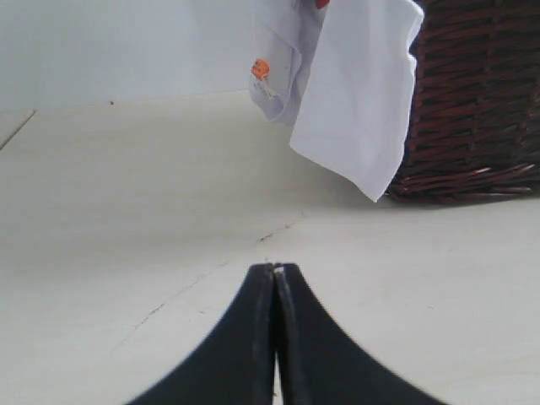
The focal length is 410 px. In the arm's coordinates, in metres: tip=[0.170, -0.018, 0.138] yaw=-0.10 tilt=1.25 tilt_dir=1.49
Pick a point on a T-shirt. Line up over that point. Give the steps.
T-shirt: at (354, 92)
Where the gripper would land: below the image
Gap right in the image ≈ 0.061 m
Gap up in the image ≈ 0.211 m
Image right, in the arm's axes = (cos(yaw), sin(yaw)) = (cos(-0.10), sin(-0.10)) = (0.995, -0.100)
Image up, in the arm's axes = (-sin(yaw), cos(yaw)) = (0.100, 0.995)
Move = gap right × image right + gap up × image up = 0.061 × (0.995, -0.100) + 0.211 × (0.100, 0.995) = (0.082, 0.204) m
New position = tip + move = (0.170, -0.018) + (0.082, 0.204) = (0.252, 0.186) m
Distance to move = √(0.082² + 0.204²) = 0.220 m
Lined up to begin with (within 0.02 m)? 0.220 ≥ 0.02, so no
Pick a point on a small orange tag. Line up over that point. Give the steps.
Small orange tag: at (261, 67)
Where the gripper would land: below the image
Gap right in the image ≈ -0.012 m
Gap up in the image ≈ 0.309 m
Image right, in the arm's axes = (cos(yaw), sin(yaw)) = (cos(-0.10), sin(-0.10)) = (0.995, -0.100)
Image up, in the arm's axes = (-sin(yaw), cos(yaw)) = (0.100, 0.995)
Move = gap right × image right + gap up × image up = -0.012 × (0.995, -0.100) + 0.309 × (0.100, 0.995) = (0.019, 0.309) m
New position = tip + move = (0.170, -0.018) + (0.019, 0.309) = (0.189, 0.291) m
Distance to move = √(0.019² + 0.309²) = 0.310 m
Lined up to begin with (within 0.02 m)? 0.310 ≥ 0.02, so no
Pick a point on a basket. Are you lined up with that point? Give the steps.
Basket: at (481, 92)
Where the gripper would land: below the image
Gap right in the image ≈ 0.163 m
Gap up in the image ≈ 0.228 m
Image right, in the arm's axes = (cos(yaw), sin(yaw)) = (cos(-0.10), sin(-0.10)) = (0.995, -0.100)
Image up, in the arm's axes = (-sin(yaw), cos(yaw)) = (0.100, 0.995)
Move = gap right × image right + gap up × image up = 0.163 × (0.995, -0.100) + 0.228 × (0.100, 0.995) = (0.185, 0.211) m
New position = tip + move = (0.170, -0.018) + (0.185, 0.211) = (0.355, 0.193) m
Distance to move = √(0.185² + 0.211²) = 0.281 m
Lined up (within 0.02 m)? 0.281 ≥ 0.02, so no
